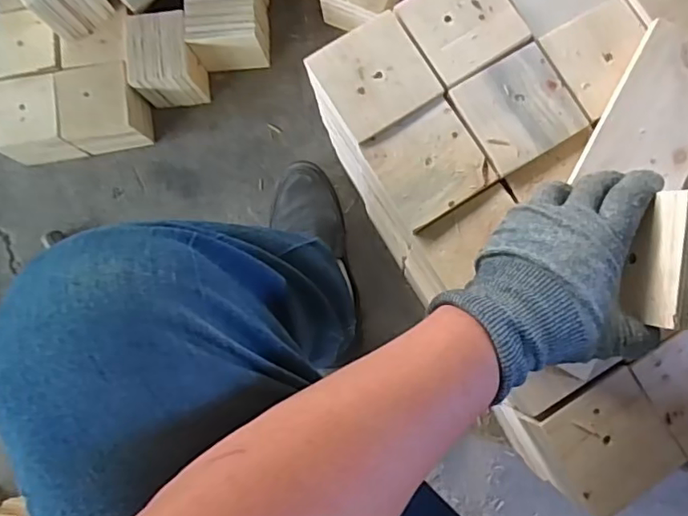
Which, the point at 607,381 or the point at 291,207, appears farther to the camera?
the point at 291,207

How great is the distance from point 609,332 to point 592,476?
0.524ft

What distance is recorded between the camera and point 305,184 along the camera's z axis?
0.772 meters

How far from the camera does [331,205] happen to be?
762 millimetres

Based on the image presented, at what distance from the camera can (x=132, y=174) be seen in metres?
0.873

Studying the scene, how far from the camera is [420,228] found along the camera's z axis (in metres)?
0.489

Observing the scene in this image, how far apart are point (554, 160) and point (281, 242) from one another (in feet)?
0.902

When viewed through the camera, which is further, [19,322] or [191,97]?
[191,97]

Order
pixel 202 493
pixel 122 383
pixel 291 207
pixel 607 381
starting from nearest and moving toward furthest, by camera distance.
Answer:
pixel 202 493, pixel 122 383, pixel 607 381, pixel 291 207

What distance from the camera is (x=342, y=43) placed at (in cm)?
51.9

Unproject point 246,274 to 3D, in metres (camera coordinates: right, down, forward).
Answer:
(-0.061, 0.011, 0.372)

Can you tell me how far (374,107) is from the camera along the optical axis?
1.649 feet

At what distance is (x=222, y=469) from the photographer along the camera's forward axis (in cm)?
25.9

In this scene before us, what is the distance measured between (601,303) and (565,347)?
1.45 inches

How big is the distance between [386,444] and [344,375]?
0.164 ft

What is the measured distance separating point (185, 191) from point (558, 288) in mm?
632

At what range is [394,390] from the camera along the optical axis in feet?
0.985

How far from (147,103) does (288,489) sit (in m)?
0.725

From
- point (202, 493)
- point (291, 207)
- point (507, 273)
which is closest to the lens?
point (202, 493)

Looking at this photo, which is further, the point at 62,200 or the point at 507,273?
the point at 62,200

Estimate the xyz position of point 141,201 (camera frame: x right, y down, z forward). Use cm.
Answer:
(-29.1, -8.1, 86.5)

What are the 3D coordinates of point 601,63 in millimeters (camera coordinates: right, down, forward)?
(232, -174, 496)

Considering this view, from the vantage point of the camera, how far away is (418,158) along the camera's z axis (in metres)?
0.496
